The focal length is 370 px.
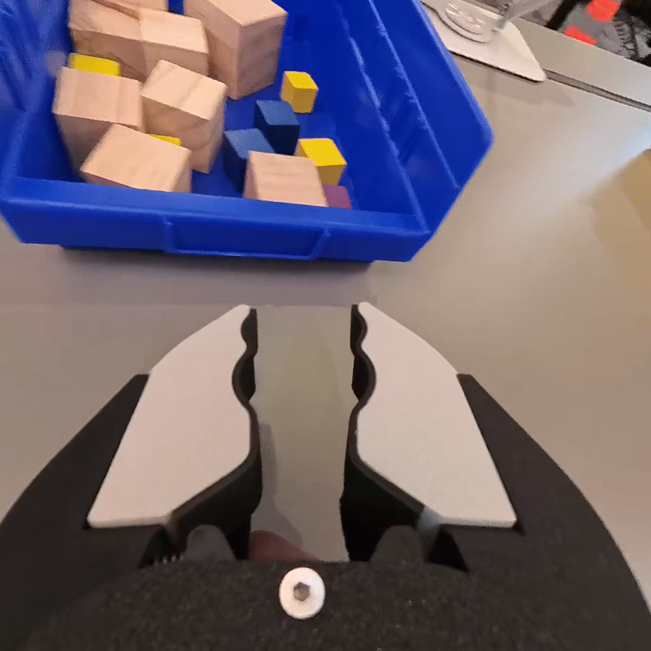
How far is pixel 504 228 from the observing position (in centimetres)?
32.8

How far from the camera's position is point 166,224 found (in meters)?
0.164

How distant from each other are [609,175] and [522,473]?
0.507m

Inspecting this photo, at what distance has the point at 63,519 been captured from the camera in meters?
0.058

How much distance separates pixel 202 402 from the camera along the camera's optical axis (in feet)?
0.271

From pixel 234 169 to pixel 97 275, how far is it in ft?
0.350

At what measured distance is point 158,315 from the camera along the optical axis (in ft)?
0.626

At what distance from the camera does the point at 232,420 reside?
7.9cm

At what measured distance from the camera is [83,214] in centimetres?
15.2

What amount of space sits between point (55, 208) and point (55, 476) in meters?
0.127

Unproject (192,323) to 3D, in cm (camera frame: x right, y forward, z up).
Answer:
(-7.2, 19.5, 0.1)

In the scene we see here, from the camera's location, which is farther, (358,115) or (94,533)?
(358,115)

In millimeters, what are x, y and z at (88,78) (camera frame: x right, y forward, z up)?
(-128, 197, 133)

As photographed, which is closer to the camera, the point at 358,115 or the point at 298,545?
the point at 298,545

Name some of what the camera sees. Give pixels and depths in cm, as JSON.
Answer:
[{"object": "blue box", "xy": [201, 238], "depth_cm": 18.0}]

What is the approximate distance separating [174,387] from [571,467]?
0.242 m

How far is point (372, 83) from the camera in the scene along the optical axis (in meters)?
0.267

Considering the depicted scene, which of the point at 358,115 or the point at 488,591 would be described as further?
the point at 358,115
